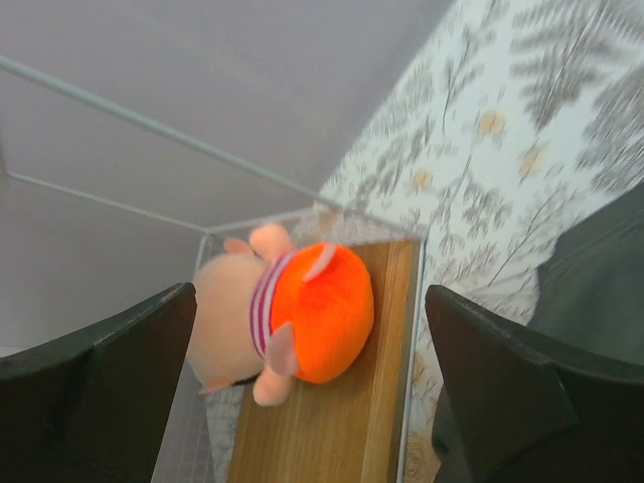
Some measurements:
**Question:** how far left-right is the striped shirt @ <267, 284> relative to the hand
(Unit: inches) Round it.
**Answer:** 1 to the left

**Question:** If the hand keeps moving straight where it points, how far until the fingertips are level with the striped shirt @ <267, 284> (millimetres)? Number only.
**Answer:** 62

